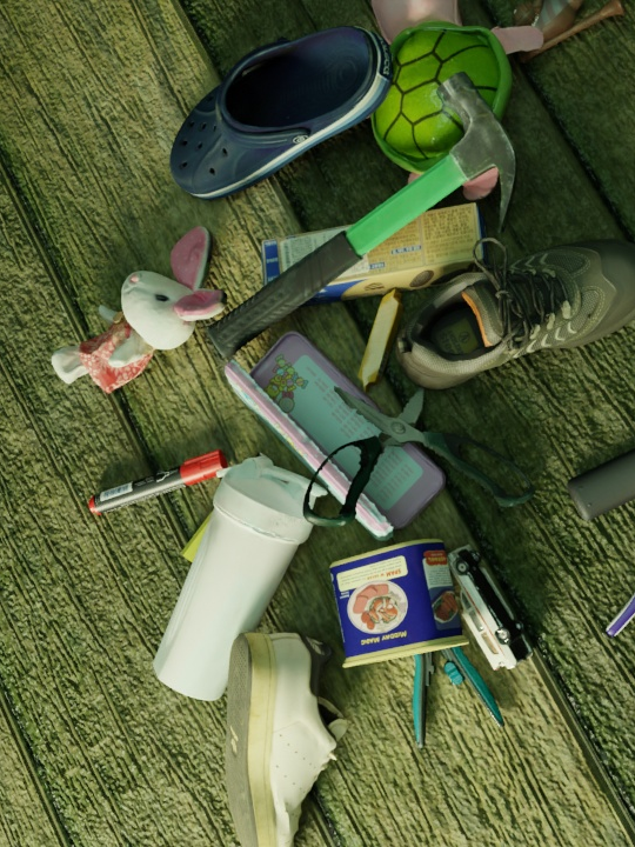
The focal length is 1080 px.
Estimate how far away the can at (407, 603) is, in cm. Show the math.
Opposite edges: (337, 614), (454, 592)
True span parallel to the image plane ~ 10.5 cm
Span in the image = sqrt((454 - 337)**2 + (614 - 592)**2) = 119 px
Depth = focal length * true span / span in the image = 1080 * 10.5 / 119 = 95.3 cm
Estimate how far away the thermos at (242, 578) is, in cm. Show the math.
Opposite edges: (283, 468), (173, 690)
True span parallel to the image plane ~ 22.8 cm
Span in the image = sqrt((283 - 173)**2 + (690 - 468)**2) = 248 px
Depth = focal length * true span / span in the image = 1080 * 22.8 / 248 = 99.3 cm
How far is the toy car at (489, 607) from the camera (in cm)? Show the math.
Opposite edges: (450, 552), (516, 665)
True span parallel to the image plane ~ 11.6 cm
Span in the image = sqrt((516 - 450)**2 + (665 - 552)**2) = 131 px
Depth = focal length * true span / span in the image = 1080 * 11.6 / 131 = 95.6 cm
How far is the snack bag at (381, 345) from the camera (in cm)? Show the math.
Opposite edges: (394, 290), (364, 389)
True span parallel to the image plane ~ 9.7 cm
Span in the image = sqrt((394 - 364)**2 + (389 - 290)**2) = 103 px
Depth = focal length * true span / span in the image = 1080 * 9.7 / 103 = 101.7 cm
